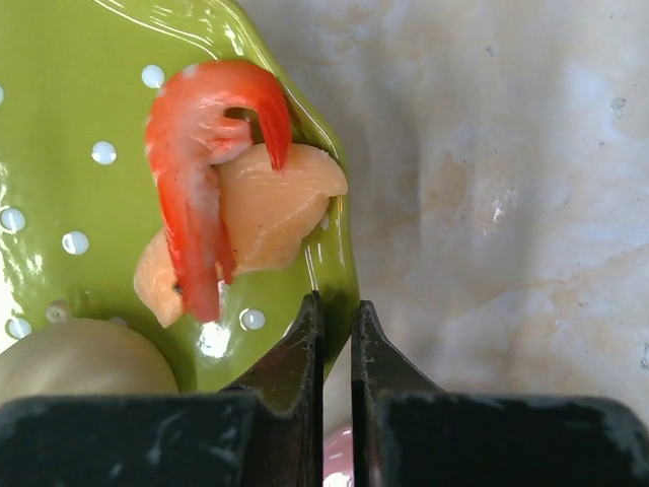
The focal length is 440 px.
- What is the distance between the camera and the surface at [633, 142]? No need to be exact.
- approx. 126 millimetres
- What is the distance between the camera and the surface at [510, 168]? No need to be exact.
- approx. 146 millimetres
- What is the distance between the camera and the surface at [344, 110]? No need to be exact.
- approx. 177 millimetres
